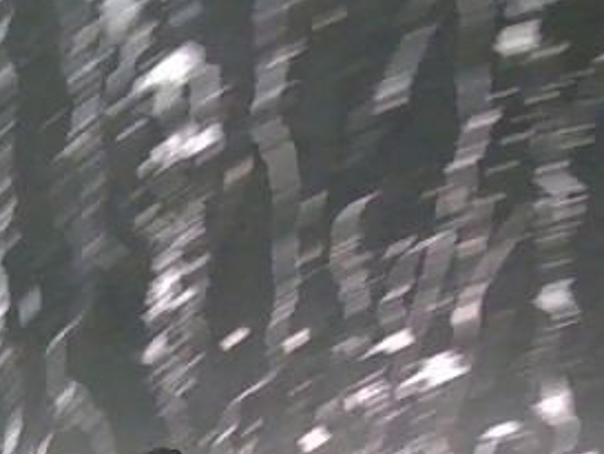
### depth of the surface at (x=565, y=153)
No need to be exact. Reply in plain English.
The camera is separated from the surface at (x=565, y=153) by 27 centimetres.

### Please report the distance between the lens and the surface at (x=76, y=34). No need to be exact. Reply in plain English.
From the lens, the surface at (x=76, y=34) is about 38 centimetres away.

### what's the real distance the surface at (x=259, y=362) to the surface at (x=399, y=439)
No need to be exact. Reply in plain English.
Between the surface at (x=259, y=362) and the surface at (x=399, y=439), the distance is 6 centimetres.

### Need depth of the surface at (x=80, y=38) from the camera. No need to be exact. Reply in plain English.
The photo places the surface at (x=80, y=38) at a depth of 37 centimetres.

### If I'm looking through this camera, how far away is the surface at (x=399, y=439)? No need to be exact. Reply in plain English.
In camera coordinates, the surface at (x=399, y=439) has a depth of 29 centimetres.

